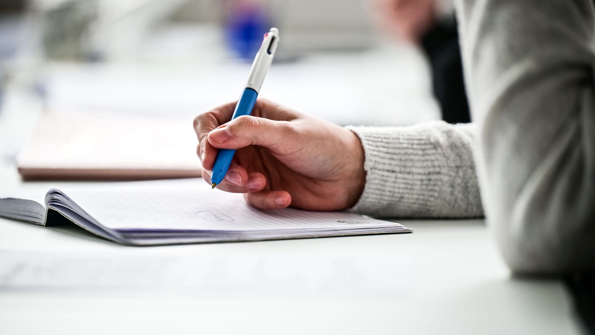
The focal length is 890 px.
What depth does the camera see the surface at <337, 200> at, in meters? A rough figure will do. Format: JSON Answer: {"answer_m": 0.72}
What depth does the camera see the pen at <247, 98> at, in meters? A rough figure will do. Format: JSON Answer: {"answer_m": 0.70}
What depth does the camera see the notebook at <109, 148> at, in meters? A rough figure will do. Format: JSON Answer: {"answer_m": 0.91}
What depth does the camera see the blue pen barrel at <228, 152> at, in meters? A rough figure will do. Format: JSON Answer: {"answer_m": 0.67}
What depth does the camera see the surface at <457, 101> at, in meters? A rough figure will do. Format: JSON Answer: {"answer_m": 1.15}
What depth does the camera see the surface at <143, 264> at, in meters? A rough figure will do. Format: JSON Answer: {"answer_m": 0.58}
